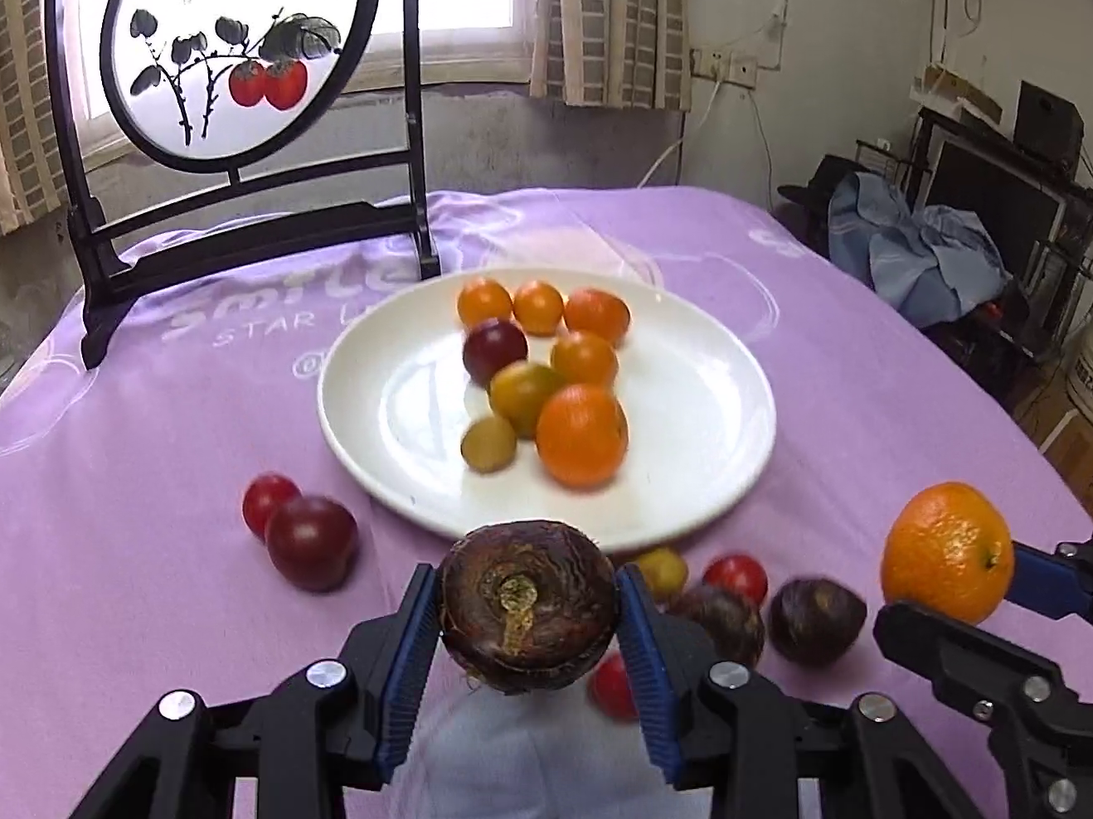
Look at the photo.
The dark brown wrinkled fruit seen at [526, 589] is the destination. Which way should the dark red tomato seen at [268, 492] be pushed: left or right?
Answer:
right
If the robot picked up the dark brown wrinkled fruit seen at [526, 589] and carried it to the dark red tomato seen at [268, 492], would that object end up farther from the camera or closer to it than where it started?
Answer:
farther
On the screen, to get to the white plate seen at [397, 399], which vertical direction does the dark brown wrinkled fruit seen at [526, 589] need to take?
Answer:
up
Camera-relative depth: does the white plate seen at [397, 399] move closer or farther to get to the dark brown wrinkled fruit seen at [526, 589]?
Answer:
closer
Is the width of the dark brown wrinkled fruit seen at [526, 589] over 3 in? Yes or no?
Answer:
no
